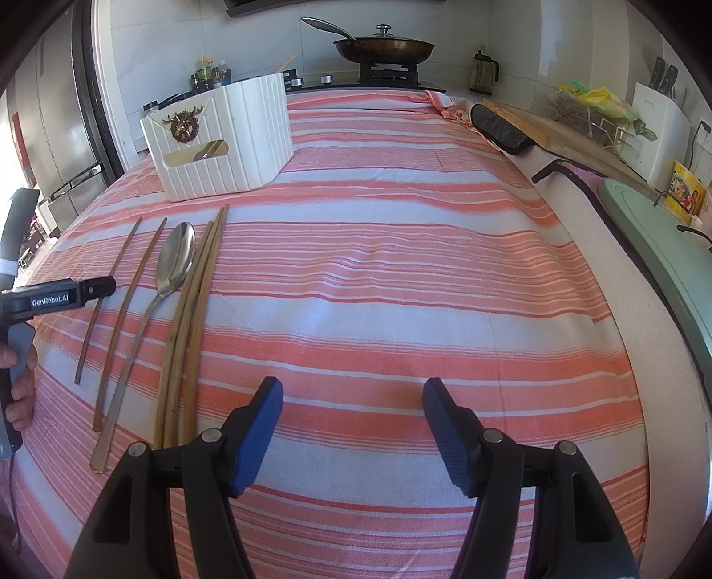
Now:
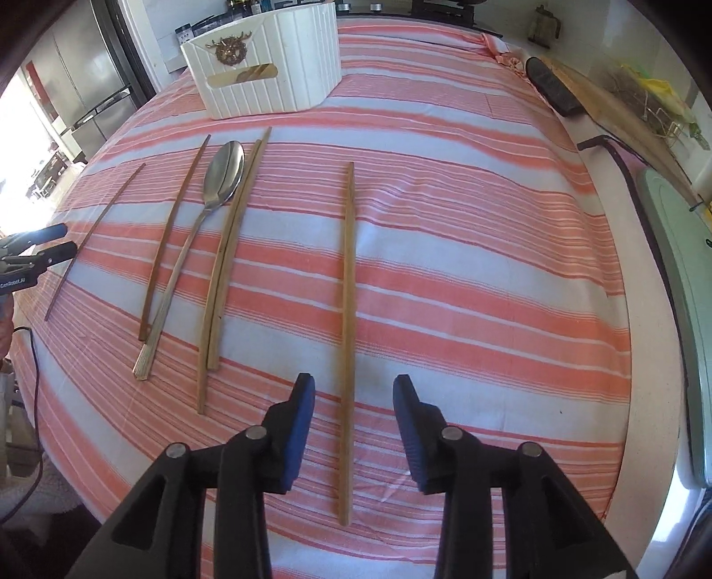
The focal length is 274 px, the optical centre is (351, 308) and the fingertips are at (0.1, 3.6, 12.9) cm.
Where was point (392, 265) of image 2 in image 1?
[352, 344]
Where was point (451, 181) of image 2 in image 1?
[408, 243]
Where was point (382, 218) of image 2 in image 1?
[336, 293]
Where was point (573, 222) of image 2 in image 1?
[543, 257]
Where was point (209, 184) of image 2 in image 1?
[161, 269]
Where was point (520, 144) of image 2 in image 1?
[475, 191]
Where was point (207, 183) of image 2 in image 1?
[159, 268]
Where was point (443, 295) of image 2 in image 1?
[415, 368]
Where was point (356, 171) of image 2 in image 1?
[308, 247]
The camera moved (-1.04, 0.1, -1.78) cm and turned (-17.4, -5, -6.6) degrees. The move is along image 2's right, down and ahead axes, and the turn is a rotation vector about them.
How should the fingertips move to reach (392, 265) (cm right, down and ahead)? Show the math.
Same point in image 1: (352, 344)
Lens distortion: small
With the camera's turn undone = (352, 344) rotated by (17.4, 5, 6.6) degrees = (377, 261)
Shift in x = 377 - 392 = -15 px
Pixels from centre = 377 - 351 = 26 px
Depth = (focal length * move right - pixels from centre * move ahead) / shift = (274 * (-1.04) - 26 * (-1.78)) / (-15) = (-284.96 - (-46.28)) / (-15) = -238.68 / (-15) = 15.9 cm
Right of the camera = (x - centre x) * depth / focal length = (392 - 351) * 15.9 / 274 = 2.4 cm
Down from the camera = (y - centre y) * depth / focal length = (265 - 308) * 15.9 / 274 = -2.5 cm
Offset = (right, down, depth) - fingertips = (2.4, -2.5, 15.9) - (0.1, 3.6, 12.9) = (2.3, -6.1, 3.0) cm
Would the fingertips close on that exact spot? no
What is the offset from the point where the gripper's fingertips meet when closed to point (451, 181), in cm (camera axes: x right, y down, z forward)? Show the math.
Same point in image 1: (408, 243)
Lens distortion: too large to triangulate
Estimated depth ~ 18.2 cm
Right of the camera ~ 7.6 cm
Down from the camera ~ -9.5 cm
Offset = (right, down, depth) - fingertips = (7.6, -9.5, 18.2) - (0.1, 3.6, 12.9) = (7.5, -13.1, 5.3) cm
Would the fingertips close on that exact spot? no
